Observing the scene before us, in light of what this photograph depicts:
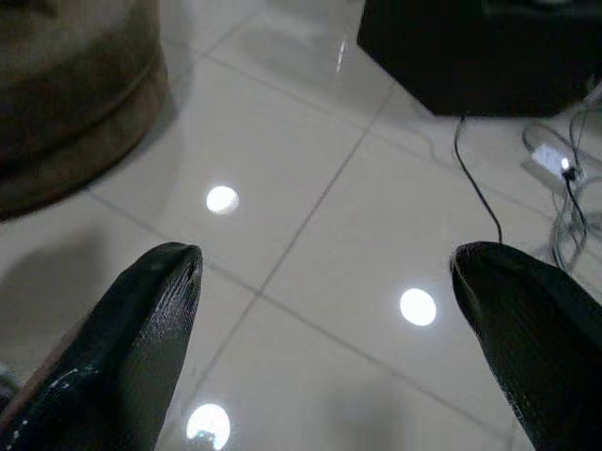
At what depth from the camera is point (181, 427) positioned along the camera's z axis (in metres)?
0.695

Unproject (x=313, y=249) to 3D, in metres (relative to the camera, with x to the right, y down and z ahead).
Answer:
(0.034, 0.067, 0.885)

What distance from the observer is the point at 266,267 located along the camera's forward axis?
2.817ft

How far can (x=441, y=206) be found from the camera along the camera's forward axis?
950 mm

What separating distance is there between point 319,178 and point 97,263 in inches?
21.79

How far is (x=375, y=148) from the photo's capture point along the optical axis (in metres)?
1.034

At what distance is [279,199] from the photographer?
944 mm

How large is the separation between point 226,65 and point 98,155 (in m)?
0.498

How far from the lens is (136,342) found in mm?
64

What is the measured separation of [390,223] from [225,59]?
72.5cm

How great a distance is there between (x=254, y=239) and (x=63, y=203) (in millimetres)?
468

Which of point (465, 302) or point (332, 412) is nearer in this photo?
point (465, 302)

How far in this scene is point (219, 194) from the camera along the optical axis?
94.0 cm

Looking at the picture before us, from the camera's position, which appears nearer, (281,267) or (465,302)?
(465,302)

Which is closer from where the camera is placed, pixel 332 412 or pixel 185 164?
pixel 332 412

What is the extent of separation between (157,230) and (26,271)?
0.940 ft

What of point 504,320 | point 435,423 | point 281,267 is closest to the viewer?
point 504,320

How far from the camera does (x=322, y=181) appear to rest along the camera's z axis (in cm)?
97.3

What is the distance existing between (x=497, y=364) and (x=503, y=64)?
3.527ft

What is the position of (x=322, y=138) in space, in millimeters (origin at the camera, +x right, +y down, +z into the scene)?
(63, -223, 1043)

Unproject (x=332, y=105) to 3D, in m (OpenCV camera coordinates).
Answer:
(0.098, -0.333, 1.110)

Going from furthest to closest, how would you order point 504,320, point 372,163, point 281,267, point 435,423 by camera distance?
point 372,163 > point 281,267 > point 435,423 > point 504,320

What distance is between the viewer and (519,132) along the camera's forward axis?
1090mm
